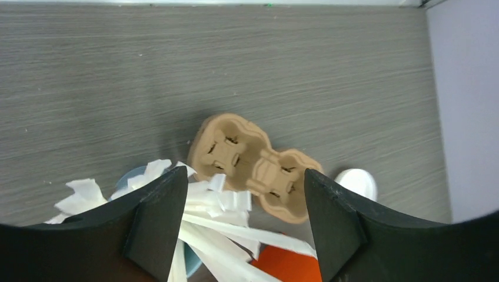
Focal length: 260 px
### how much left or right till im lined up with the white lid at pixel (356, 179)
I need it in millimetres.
right: 213

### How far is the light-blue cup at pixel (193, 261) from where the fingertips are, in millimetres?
150

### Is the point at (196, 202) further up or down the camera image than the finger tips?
down

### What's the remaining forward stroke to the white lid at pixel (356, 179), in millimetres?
183

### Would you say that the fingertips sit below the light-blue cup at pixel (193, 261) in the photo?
no

